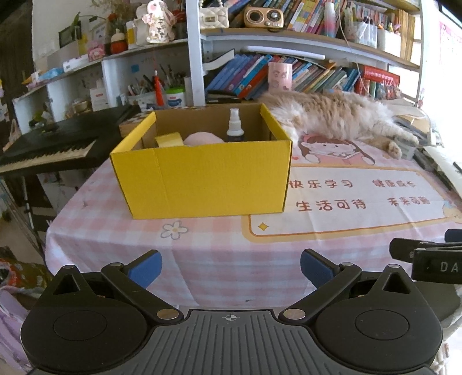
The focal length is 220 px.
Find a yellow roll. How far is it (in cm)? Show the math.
Pixel: (169, 140)
Edges: (155, 141), (182, 138)
Size in pixels = √((182 − 155)² + (141 − 138)²) = 27 px
Physical size ≈ 4.5 cm
Distance = focal length × physical size / size in pixels = 220 × 4.5 / 27 = 36.7 cm
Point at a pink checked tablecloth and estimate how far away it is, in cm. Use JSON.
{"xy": [231, 247], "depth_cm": 27.0}
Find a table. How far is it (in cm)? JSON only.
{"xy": [231, 268], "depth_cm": 28.4}
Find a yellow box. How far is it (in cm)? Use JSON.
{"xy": [201, 179], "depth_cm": 27.2}
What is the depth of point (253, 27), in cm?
54.5
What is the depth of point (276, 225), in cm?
29.9
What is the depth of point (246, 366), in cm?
4.0
